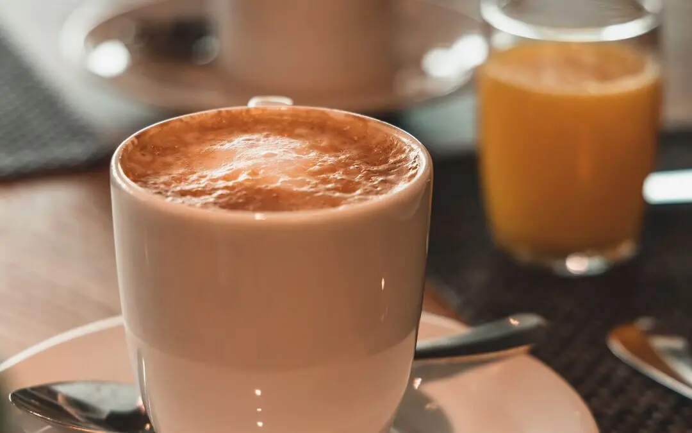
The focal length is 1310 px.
- Compare the depth of the metal spoon at x=134, y=417 and the orange juice at x=566, y=145; which is closer to the camera?
- the metal spoon
- Let me know the length of the cup rim at x=273, y=216. Answer in centimetres.
- about 7.4 cm
- Any idea how wide the orange juice at x=566, y=145 is, in centimetres?
- about 6.4 cm
